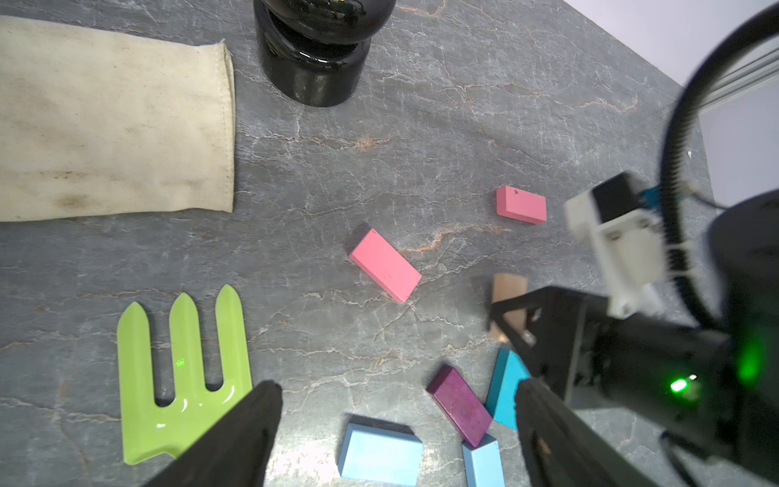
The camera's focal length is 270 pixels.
- I need to know whether the green garden fork near (182, 380) is less than 120 millimeters from the hand's fingertips. (yes/no)
= No
